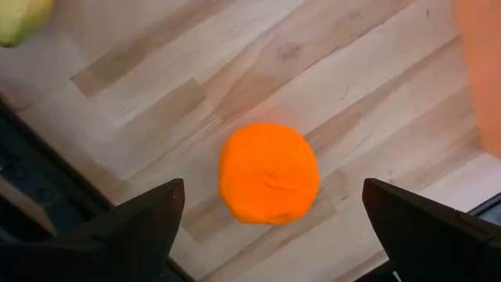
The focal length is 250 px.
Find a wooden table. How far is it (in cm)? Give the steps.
Location: (368, 70)
Edge pixels: (46, 140), (476, 140)
Span in pixels = 476 - 46 = 430 px
Actual span ≈ 36.7 cm
Depth = focal length * actual span / span in pixels = 250 * 36.7 / 430 = 21.3 cm
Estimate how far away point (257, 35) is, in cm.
17.8
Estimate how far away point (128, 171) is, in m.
0.198
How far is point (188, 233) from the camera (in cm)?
22.6
